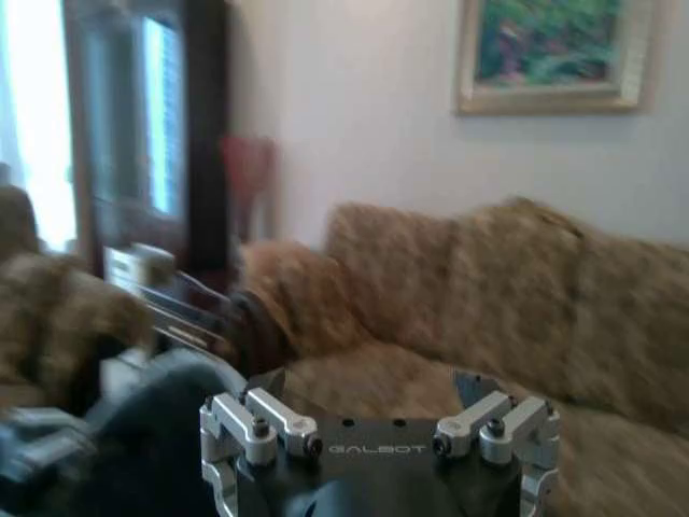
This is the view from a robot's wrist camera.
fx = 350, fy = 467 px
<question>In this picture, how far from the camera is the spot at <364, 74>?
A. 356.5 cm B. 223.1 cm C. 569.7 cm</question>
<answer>B. 223.1 cm</answer>
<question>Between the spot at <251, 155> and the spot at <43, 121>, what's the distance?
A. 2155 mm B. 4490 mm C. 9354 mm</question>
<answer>A. 2155 mm</answer>
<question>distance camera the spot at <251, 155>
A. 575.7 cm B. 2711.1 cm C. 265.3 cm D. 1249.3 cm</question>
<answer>C. 265.3 cm</answer>
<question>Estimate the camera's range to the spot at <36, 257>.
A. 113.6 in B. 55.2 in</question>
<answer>B. 55.2 in</answer>
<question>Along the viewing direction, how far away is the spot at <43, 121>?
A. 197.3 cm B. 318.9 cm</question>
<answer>B. 318.9 cm</answer>
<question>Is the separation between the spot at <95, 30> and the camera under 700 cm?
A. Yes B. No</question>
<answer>A. Yes</answer>
